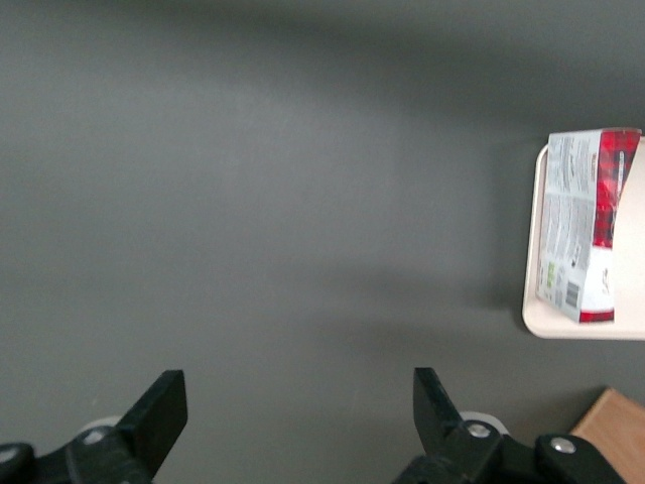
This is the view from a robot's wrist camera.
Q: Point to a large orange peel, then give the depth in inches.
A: This photo doesn't show any large orange peel.
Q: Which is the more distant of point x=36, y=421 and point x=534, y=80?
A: point x=36, y=421
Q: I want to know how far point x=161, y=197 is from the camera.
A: 20.7 inches
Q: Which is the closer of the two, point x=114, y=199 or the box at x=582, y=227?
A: the box at x=582, y=227
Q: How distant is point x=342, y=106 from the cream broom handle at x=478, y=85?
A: The camera can't see the cream broom handle from here.
